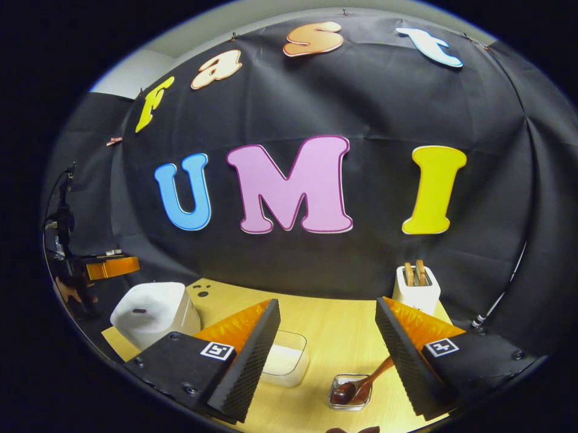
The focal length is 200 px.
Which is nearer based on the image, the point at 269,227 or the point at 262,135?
the point at 262,135

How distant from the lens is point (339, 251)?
0.552 m

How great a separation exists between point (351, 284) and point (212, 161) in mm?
640

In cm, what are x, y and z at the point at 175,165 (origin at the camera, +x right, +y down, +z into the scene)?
(-41.6, -20.5, 58.5)

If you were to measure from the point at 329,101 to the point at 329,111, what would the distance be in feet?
0.113

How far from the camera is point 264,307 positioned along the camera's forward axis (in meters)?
0.128

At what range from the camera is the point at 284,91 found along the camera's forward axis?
434 mm

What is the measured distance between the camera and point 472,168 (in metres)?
0.336

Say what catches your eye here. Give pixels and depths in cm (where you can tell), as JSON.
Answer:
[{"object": "wooden table", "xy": [330, 319], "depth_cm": 52.0}, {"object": "wire chopstick holder", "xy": [349, 393]}, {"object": "white toaster", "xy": [418, 288], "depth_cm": 38.0}, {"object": "cooker", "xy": [153, 310]}]

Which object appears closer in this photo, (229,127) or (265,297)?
(229,127)

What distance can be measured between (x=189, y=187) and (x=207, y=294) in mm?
515

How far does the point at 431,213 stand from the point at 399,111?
332 millimetres

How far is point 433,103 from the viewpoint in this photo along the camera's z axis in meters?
0.323

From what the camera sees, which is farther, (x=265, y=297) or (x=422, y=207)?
(x=265, y=297)

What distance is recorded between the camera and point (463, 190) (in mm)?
367

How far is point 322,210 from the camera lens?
51.1 cm

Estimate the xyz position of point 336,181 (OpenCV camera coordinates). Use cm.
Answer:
(12.0, -10.1, 47.3)

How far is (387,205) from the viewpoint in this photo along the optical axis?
1.506ft
